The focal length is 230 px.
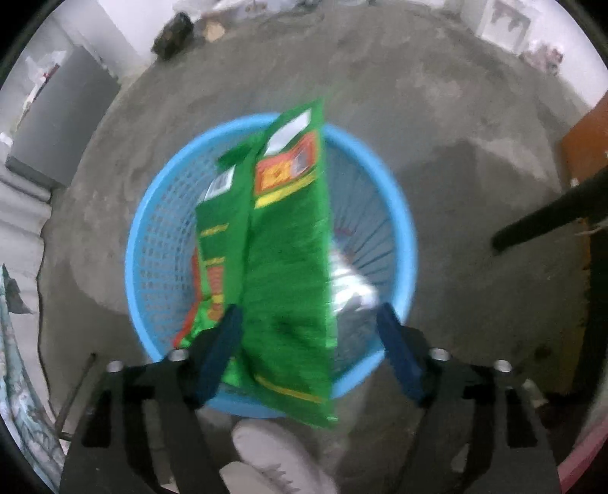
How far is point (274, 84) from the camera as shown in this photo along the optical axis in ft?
0.545

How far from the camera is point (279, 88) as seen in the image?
166 millimetres

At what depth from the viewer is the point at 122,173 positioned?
163 millimetres

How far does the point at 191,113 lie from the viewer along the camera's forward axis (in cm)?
16.7

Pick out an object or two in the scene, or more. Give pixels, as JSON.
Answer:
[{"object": "blue mesh basket", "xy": [402, 212]}, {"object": "pale slipper", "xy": [274, 456]}, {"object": "green snack packet", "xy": [288, 266]}, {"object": "silver wrapper", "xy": [350, 288]}]

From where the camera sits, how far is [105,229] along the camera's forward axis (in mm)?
155
